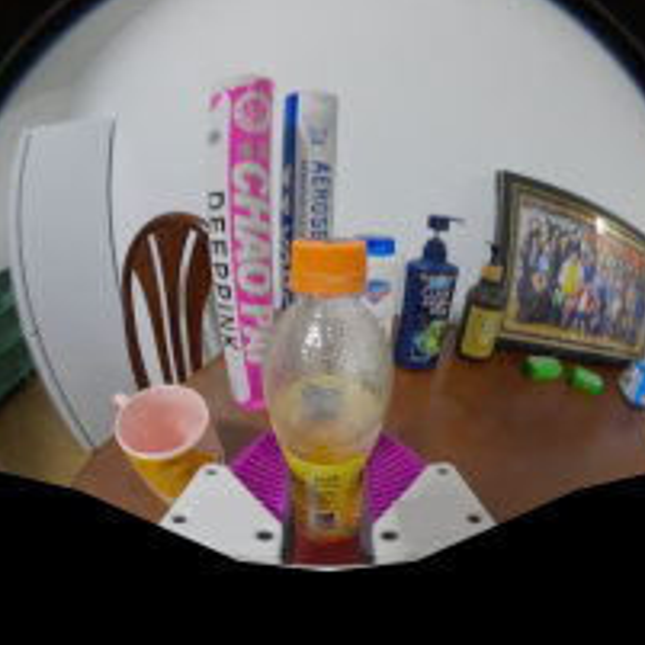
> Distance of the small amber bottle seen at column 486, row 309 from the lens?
Looks like 40.3cm.
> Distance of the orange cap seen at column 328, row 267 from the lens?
Looks like 8.3cm.
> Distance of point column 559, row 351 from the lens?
Looks like 43.1cm.
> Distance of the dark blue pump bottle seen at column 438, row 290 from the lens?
Looks like 37.2cm.
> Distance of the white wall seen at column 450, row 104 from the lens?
Looks like 40.6cm.
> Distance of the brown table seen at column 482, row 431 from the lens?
Looks like 30.6cm.
